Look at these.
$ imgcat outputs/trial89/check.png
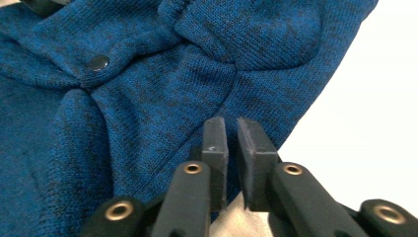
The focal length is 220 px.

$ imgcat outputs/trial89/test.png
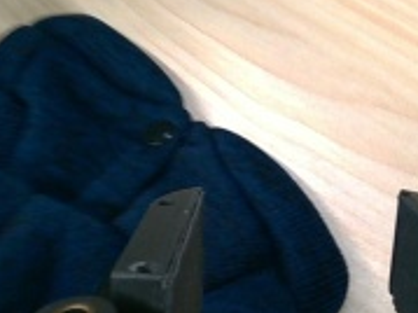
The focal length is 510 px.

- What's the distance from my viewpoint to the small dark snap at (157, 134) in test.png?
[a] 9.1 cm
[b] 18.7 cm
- [b] 18.7 cm
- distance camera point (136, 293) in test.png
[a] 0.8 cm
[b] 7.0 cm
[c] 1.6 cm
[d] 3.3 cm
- [b] 7.0 cm
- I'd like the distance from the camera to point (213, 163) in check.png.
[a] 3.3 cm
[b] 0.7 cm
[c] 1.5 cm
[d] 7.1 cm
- [d] 7.1 cm
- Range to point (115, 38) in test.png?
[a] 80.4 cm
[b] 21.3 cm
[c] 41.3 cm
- [b] 21.3 cm
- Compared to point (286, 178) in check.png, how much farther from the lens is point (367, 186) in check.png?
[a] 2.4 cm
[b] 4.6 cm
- [b] 4.6 cm
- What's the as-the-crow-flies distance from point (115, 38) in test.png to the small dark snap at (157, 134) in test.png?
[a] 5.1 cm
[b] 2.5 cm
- [a] 5.1 cm
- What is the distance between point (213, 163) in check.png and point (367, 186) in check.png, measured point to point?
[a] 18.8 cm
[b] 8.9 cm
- [b] 8.9 cm
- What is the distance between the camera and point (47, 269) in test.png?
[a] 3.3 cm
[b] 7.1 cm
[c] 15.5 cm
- [c] 15.5 cm
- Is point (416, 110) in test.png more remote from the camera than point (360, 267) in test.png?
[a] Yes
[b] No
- [a] Yes
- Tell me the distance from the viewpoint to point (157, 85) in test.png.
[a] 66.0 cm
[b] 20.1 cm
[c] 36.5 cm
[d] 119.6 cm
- [b] 20.1 cm
